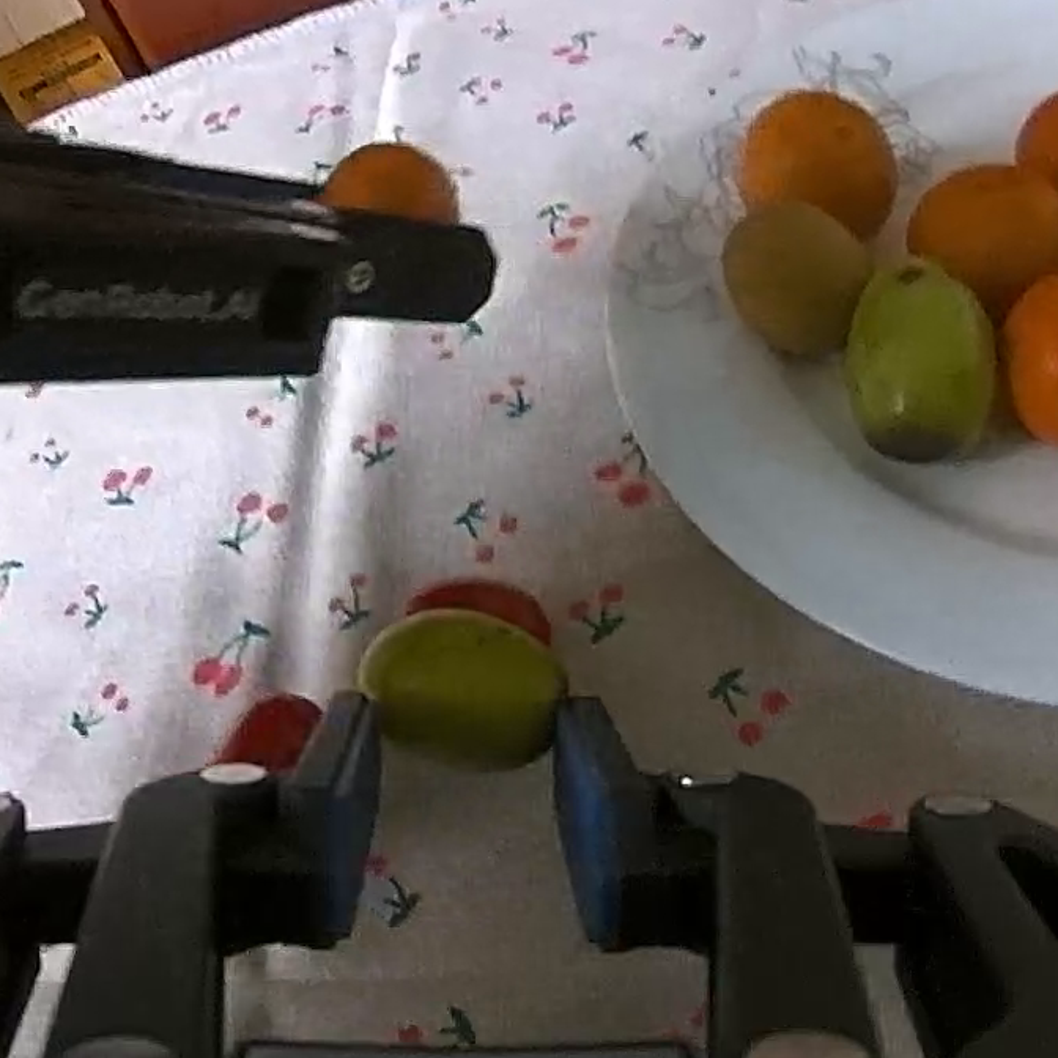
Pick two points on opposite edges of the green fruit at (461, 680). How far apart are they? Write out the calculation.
True size ≈ 1.8 cm
Opposite edges: (436, 757), (484, 614)
Apparent size = sqrt((484 - 436)^2 + (757 - 614)^2) = 151 px
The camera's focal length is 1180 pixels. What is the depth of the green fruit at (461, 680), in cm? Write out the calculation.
Depth = focal length * true size / apparent size = 1180 * 1.8 / 151 = 14.1 cm
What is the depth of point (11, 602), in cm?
25.5
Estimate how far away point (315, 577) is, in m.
0.229
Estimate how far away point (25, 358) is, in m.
0.119
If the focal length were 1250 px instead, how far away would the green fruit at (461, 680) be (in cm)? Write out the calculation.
Depth = focal length * true size / apparent size = 1250 * 1.8 / 151 = 14.9 cm
